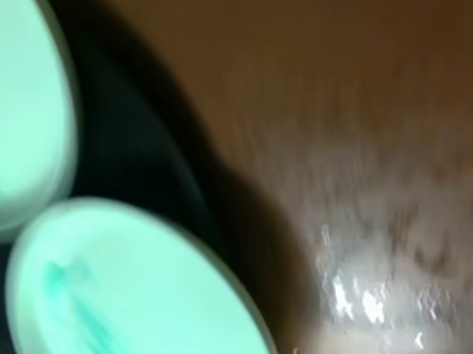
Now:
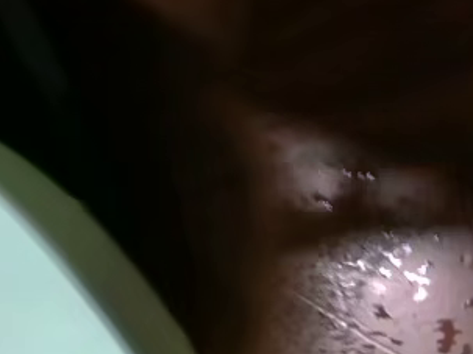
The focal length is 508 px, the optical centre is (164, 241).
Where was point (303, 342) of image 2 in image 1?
[305, 313]
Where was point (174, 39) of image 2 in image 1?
[240, 175]
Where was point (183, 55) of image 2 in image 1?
[244, 181]
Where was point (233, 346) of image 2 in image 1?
[270, 319]
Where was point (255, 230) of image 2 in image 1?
[279, 257]
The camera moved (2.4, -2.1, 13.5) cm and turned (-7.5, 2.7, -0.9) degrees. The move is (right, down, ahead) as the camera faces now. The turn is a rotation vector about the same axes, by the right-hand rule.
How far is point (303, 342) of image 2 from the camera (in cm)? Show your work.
Same point in image 1: (305, 313)
Lens distortion: small
With the camera's turn undone = (305, 313) rotated by (7.5, -2.7, 0.9) degrees = (278, 248)
Parallax in y = 248 - 342 = -94 px
Pixels from centre = 248 - 241 = 7 px
Depth = (focal length * move down - pixels from centre * move ahead) / parallax = (508 * (-2.1) - 7 * 13.5) / (-94) = (-1066.8 - 94.5) / (-94) = -1161.3 / (-94) = 12.4 cm
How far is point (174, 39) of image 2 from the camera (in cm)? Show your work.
Same point in image 1: (240, 175)
Lens distortion: small
With the camera's turn undone = (240, 175) rotated by (7.5, -2.7, 0.9) degrees = (219, 107)
Parallax in y = 107 - 39 = 68 px
Pixels from centre = 107 - 241 = -134 px
Depth = (focal length * move down - pixels from centre * move ahead) / parallax = (508 * (-2.1) - (-134) * 13.5) / 68 = (-1066.8 - (-1809)) / 68 = 742.2 / 68 = 10.9 cm
